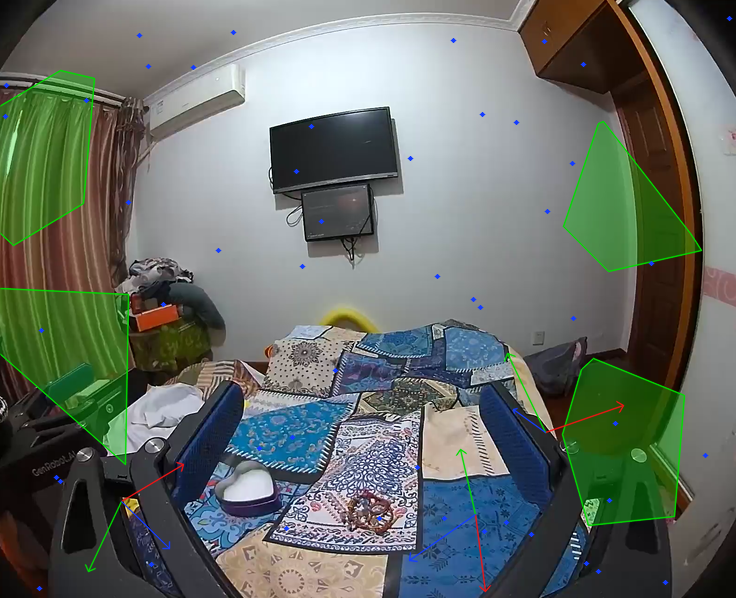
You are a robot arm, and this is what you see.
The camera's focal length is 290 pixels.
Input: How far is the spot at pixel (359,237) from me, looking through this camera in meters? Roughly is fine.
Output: 1.6 meters.
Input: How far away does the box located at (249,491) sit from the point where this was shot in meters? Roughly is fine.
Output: 0.3 meters.
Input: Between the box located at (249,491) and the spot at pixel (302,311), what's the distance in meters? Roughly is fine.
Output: 1.5 meters.
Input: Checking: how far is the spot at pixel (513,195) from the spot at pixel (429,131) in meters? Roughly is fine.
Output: 0.6 meters.
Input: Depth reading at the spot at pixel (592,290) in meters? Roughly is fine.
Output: 1.5 meters.
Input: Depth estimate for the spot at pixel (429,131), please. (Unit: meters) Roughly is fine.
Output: 1.5 meters.
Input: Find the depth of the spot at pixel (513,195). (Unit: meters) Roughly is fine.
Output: 1.5 meters.
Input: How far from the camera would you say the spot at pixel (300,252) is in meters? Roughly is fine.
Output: 1.7 meters.
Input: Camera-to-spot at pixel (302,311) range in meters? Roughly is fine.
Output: 1.8 meters.
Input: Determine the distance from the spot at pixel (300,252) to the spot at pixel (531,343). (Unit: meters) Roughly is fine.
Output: 1.6 meters.
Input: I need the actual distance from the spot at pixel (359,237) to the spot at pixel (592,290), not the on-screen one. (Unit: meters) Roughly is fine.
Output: 1.6 meters.
